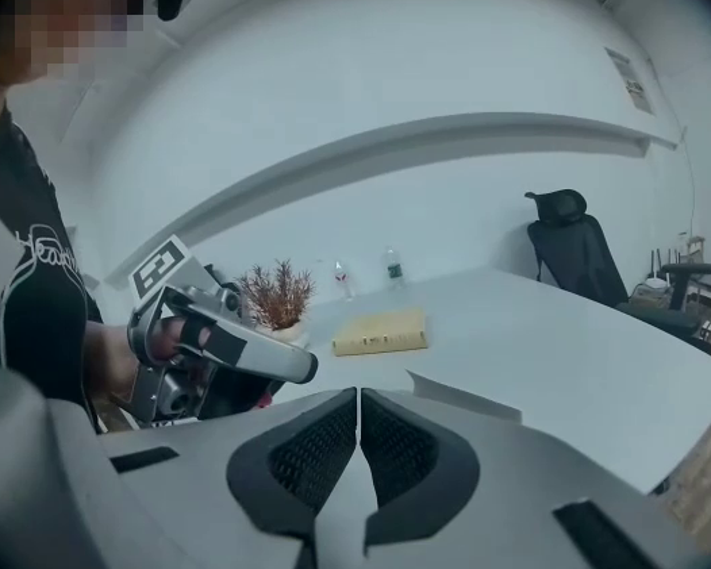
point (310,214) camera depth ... 41 in.
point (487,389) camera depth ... 10 in.
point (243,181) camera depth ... 36 in.
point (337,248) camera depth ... 41 in.
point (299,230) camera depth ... 42 in.
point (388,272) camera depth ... 39 in.
